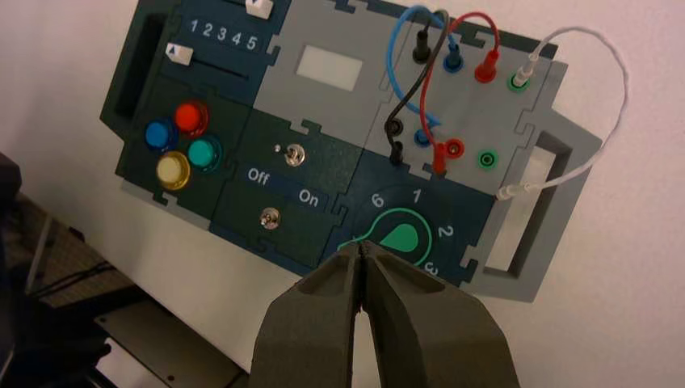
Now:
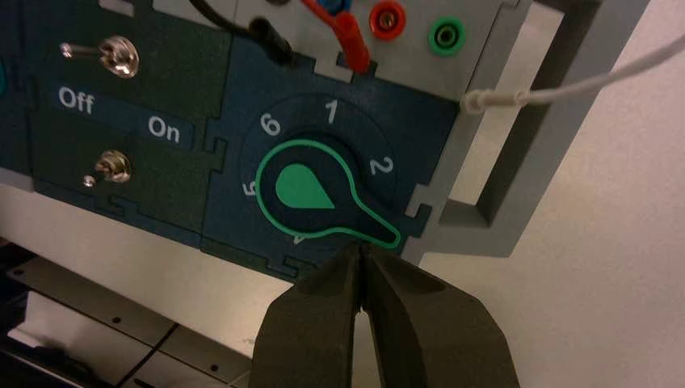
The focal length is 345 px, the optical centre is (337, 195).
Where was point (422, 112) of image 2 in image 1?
[472, 200]
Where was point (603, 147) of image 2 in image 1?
[603, 247]
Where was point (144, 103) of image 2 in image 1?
[300, 181]
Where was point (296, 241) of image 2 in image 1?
hidden
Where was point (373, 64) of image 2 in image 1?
[444, 171]
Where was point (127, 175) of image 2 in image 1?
[276, 224]
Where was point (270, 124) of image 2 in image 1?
[377, 200]
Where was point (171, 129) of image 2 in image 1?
[313, 198]
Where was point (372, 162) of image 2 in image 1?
[440, 228]
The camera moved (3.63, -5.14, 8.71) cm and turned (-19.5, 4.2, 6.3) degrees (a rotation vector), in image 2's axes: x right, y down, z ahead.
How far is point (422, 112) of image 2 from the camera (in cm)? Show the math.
Match in image 1: (472, 200)
Lens distortion: small
Without the rotation = (472, 200) rotated by (19.5, -4.2, -6.3) degrees = (444, 66)
Disparity in y = 66 - 112 = -46 px
Pixels from centre = 66 - 195 = -129 px
Depth = (focal length * move down - pixels from centre * move ahead) / disparity = (345 * (-5.14) - (-129) * 8.71) / (-46) = (-1773.3 - (-1123.59)) / (-46) = -649.71 / (-46) = 14.1 cm
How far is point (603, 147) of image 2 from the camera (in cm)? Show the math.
Match in image 1: (603, 247)
Lens distortion: small
Without the rotation = (603, 247) rotated by (19.5, -4.2, -6.3) degrees = (567, 101)
Disparity in y = 101 - 147 = -46 px
Pixels from centre = 101 - 195 = -94 px
Depth = (focal length * move down - pixels from centre * move ahead) / disparity = (345 * (-5.14) - (-94) * 8.71) / (-46) = (-1773.3 - (-818.74)) / (-46) = -954.56 / (-46) = 20.8 cm
